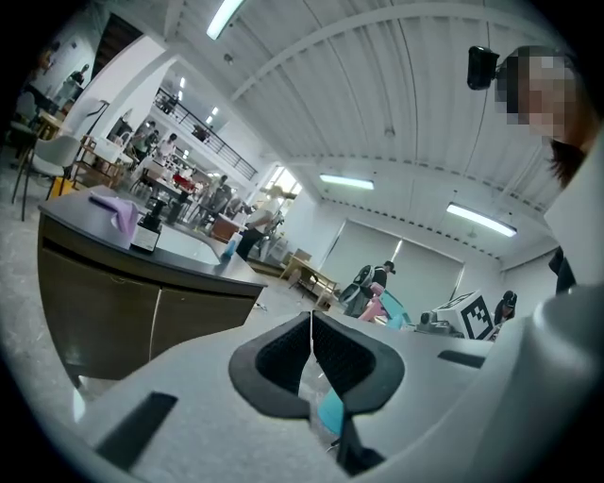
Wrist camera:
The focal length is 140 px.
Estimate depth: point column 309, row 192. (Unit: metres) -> 4.269
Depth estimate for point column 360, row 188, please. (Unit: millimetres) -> 3126
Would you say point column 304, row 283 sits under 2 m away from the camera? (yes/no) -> No.
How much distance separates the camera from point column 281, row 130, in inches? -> 99.7
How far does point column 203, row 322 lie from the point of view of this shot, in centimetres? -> 43.1
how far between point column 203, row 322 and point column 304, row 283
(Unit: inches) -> 130.0
